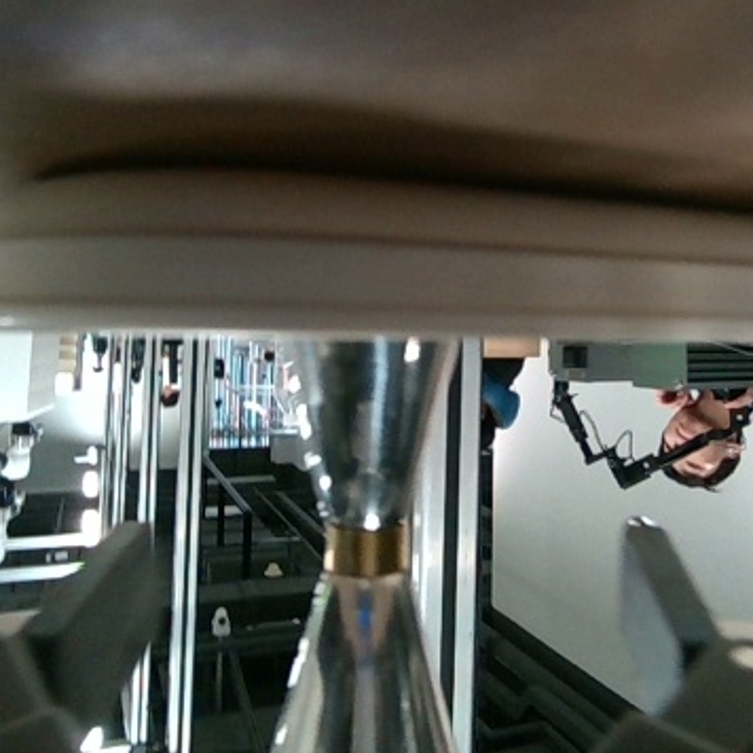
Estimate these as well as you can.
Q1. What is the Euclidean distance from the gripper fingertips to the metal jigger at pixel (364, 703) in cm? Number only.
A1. 2.9

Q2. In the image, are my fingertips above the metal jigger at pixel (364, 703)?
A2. yes

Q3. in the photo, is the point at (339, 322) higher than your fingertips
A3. yes

